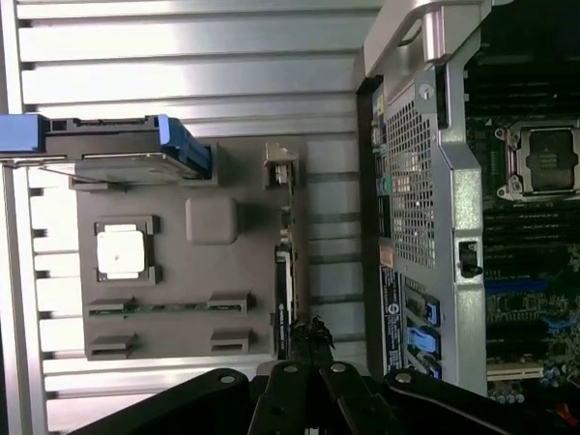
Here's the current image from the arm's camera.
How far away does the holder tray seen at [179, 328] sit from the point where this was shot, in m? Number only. 0.364
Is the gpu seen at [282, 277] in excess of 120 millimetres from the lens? yes
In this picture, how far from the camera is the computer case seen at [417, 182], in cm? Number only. 25.6
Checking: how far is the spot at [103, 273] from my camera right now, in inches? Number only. 13.7
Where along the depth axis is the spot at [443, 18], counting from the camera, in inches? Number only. 8.1
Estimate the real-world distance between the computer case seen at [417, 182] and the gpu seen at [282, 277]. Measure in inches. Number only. 4.7
